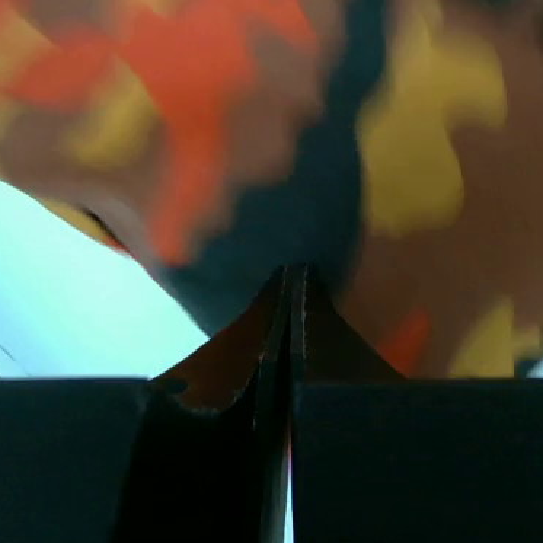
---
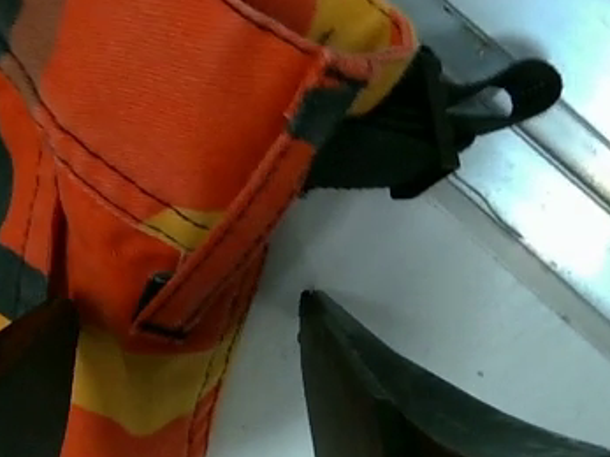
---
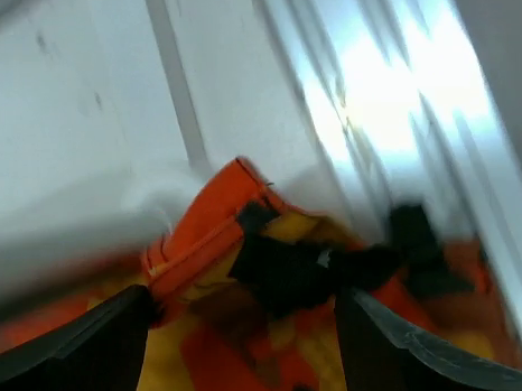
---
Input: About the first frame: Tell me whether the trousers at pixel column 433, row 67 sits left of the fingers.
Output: nope
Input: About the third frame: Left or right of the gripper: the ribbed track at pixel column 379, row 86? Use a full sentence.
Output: Relative to the gripper, the ribbed track at pixel column 379, row 86 is on the right.
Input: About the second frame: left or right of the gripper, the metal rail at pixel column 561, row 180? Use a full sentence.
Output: With the gripper as reference, the metal rail at pixel column 561, row 180 sits to the right.
